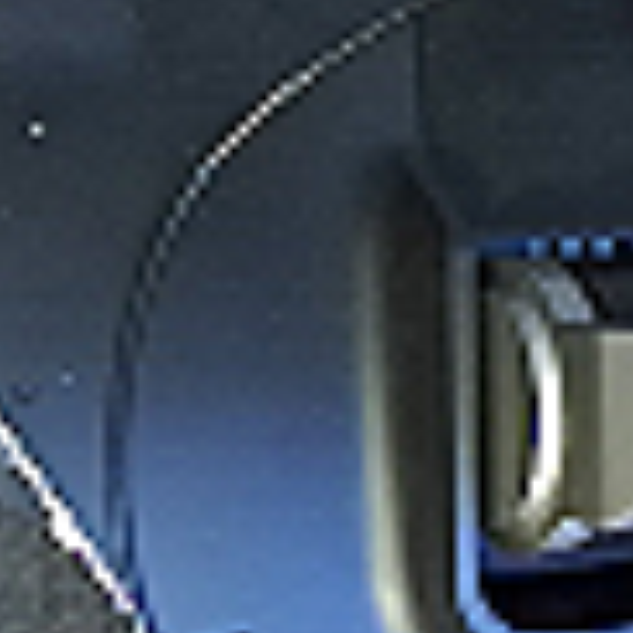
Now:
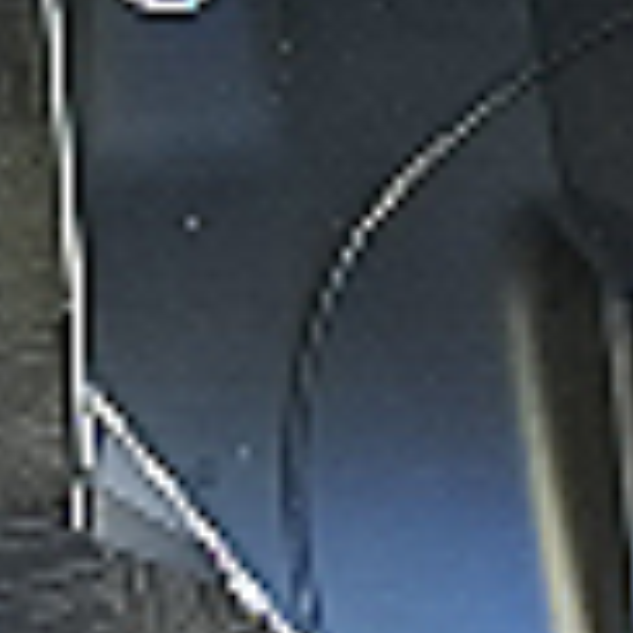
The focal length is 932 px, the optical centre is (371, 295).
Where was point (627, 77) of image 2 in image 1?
[500, 40]
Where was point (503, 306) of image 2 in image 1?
[351, 250]
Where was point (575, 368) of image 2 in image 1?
[417, 318]
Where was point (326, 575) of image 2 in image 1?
[145, 509]
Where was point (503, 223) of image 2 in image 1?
[360, 168]
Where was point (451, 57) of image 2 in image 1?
out of view
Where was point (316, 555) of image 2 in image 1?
[136, 487]
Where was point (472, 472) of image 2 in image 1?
[305, 415]
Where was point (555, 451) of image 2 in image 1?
[390, 400]
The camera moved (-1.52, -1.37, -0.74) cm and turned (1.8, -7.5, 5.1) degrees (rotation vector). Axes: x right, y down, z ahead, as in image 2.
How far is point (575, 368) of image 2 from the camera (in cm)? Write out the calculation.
Match in image 1: (417, 318)
Lens distortion: small
Without the rotation = (417, 318) rotated by (-1.8, 7.5, -5.1) degrees = (544, 338)
Parallax in x = 544 - 575 = -31 px
Pixels from centre = 544 - 371 = 173 px
Depth = (focal length * move right - pixels from centre * move ahead) / parallax = (932 * (-1.52) - 173 * (-0.74)) / (-31) = (-1416.64 - (-128.02)) / (-31) = -1288.62 / (-31) = 41.6 cm
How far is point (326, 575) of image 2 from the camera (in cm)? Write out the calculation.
Match in image 1: (145, 509)
Lens distortion: small
Without the rotation = (145, 509) rotated by (-1.8, 7.5, -5.1) degrees = (290, 549)
Parallax in x = 290 - 326 = -36 px
Pixels from centre = 290 - 371 = -81 px
Depth = (focal length * move right - pixels from centre * move ahead) / parallax = (932 * (-1.52) - (-81) * (-0.74)) / (-36) = (-1416.64 - 59.94) / (-36) = -1476.58 / (-36) = 41.0 cm
